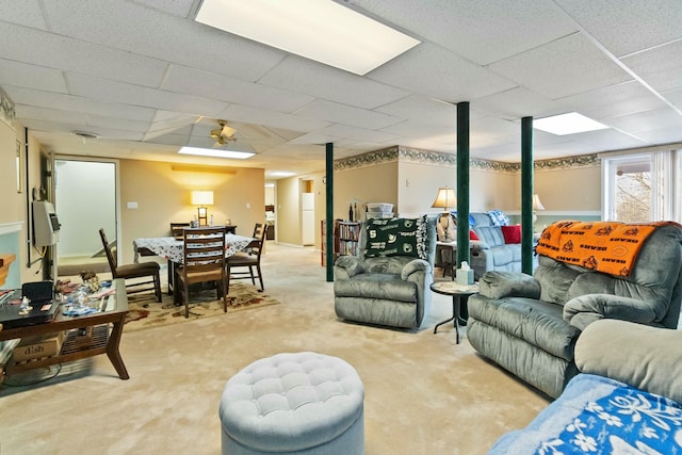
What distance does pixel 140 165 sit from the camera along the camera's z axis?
6691mm

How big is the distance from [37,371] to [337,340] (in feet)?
6.88

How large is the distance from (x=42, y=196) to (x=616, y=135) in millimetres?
8589

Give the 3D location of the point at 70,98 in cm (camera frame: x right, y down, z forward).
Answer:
(-252, -120, 317)

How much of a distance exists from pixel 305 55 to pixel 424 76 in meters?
0.99

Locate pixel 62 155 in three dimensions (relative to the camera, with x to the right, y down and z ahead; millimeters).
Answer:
(-4890, -1272, 5977)

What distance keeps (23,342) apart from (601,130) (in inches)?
258

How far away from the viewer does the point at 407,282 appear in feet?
10.00

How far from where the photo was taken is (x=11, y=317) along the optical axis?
6.35 feet

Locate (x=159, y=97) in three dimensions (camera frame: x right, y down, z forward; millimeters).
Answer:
(-1703, -1218, 3191)

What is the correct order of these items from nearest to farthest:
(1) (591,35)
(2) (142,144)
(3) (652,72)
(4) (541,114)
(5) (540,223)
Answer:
(1) (591,35) → (3) (652,72) → (4) (541,114) → (2) (142,144) → (5) (540,223)

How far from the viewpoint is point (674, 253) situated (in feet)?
6.39

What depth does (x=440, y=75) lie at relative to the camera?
2674 millimetres

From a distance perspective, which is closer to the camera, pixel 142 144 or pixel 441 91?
pixel 441 91

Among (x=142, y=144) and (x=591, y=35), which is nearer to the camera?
(x=591, y=35)

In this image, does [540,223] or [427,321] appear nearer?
[427,321]

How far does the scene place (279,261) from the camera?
7.13 m

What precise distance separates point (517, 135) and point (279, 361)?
4.86 m

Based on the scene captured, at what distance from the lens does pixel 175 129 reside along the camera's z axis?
4664 millimetres

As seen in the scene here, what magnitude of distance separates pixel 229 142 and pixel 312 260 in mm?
2949

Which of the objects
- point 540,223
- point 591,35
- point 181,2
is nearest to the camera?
point 181,2

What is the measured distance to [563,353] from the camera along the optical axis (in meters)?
1.77

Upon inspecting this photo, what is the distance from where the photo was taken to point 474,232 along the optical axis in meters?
5.22
